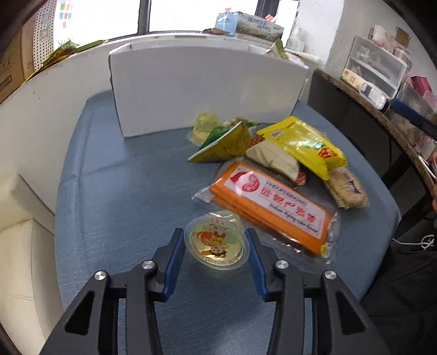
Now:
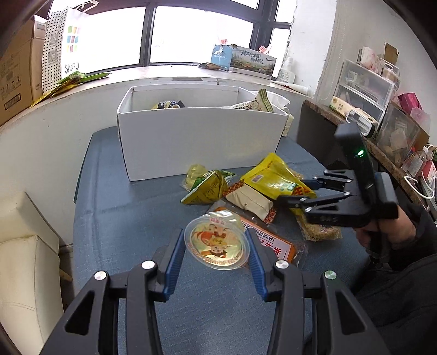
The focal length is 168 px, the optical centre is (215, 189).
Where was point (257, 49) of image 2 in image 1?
[264, 17]
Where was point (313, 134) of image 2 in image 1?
[323, 105]
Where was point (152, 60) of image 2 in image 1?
[151, 29]
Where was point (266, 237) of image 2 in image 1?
[298, 201]
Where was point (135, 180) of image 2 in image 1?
[130, 136]
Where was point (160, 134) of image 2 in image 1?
[162, 75]
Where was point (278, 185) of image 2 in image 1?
[303, 142]
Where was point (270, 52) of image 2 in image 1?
[277, 22]
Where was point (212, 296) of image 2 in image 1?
[233, 280]
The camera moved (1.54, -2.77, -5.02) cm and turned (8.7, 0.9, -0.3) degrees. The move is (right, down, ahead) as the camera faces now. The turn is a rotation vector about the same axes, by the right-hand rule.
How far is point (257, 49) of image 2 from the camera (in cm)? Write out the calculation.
Match in image 1: (264, 17)
Lens distortion: too large to triangulate
Depth ≈ 82.9 cm
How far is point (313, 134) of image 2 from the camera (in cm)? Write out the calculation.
Match in image 1: (323, 105)
Lens distortion: too large to triangulate
Depth ≈ 85.8 cm
